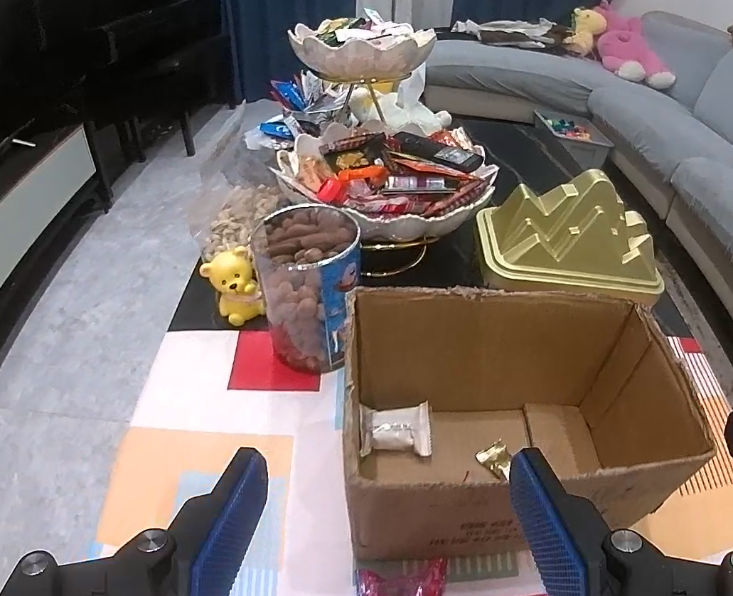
Query: I want to know how far the spot at column 349, row 321 is from the camera.
Result: around 281 millimeters
Query: How far does the spot at column 248, row 292 sit from the spot at column 372, row 330?
Result: around 198 millimeters
Query: Depth estimate for the spot at column 372, row 330, please.
Result: around 323 millimeters
